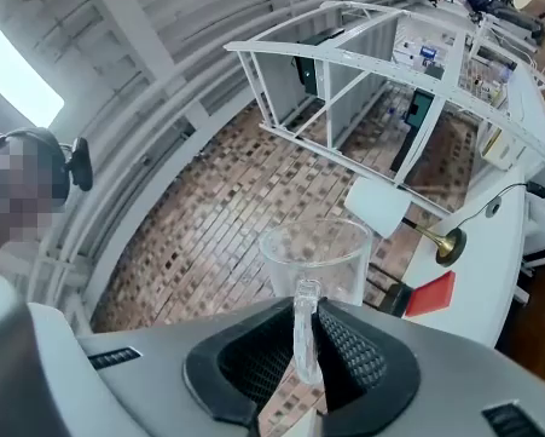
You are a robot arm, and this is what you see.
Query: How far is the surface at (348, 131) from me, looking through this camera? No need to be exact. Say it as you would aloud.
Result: One hundred seven centimetres.
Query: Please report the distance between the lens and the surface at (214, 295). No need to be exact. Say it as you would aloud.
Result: One hundred five centimetres.
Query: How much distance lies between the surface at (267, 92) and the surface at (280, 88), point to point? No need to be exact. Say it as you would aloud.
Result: Thirteen centimetres.
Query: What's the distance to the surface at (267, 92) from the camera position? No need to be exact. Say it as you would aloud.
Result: One hundred centimetres.
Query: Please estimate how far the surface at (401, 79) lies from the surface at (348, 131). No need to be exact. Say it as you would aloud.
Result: Seventy-two centimetres.
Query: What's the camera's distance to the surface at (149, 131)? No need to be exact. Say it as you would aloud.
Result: One hundred thirty centimetres.
